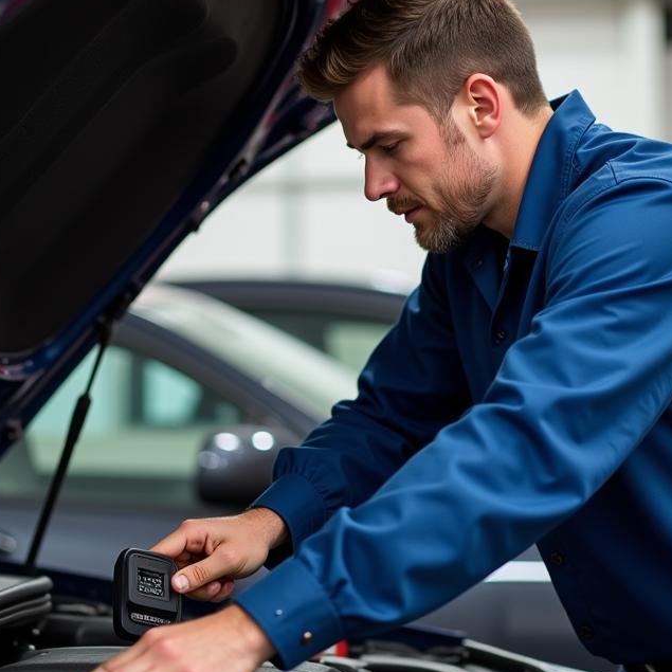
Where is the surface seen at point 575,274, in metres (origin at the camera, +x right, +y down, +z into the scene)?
(0.28, -0.07, 1.61)

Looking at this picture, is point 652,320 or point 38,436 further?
point 38,436

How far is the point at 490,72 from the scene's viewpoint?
73.1 inches

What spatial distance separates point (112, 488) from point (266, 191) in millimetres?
10332

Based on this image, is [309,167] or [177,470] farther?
[309,167]

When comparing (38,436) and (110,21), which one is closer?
(110,21)

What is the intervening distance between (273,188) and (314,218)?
0.50m

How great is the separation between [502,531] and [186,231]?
112 cm

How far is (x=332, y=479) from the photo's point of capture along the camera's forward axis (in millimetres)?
2082

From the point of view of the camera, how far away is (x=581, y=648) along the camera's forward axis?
2762 millimetres

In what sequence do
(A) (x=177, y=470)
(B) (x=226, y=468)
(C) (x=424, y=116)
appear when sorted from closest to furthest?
1. (C) (x=424, y=116)
2. (B) (x=226, y=468)
3. (A) (x=177, y=470)

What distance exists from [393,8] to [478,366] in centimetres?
54

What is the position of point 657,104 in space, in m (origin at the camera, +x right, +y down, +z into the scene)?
(3.05, -2.19, 13.23)

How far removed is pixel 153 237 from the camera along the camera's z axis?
235 centimetres

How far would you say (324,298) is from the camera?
4.44 metres

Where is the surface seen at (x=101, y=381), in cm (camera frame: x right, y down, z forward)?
(-72, 14, 425)

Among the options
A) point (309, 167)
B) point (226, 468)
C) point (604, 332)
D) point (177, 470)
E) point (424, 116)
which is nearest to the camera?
point (604, 332)

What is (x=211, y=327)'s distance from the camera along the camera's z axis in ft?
12.3

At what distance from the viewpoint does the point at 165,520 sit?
3340 millimetres

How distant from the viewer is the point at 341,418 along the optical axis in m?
2.20

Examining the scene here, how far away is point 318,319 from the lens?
449 cm

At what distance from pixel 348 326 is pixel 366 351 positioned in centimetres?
17

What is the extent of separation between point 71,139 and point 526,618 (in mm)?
1387
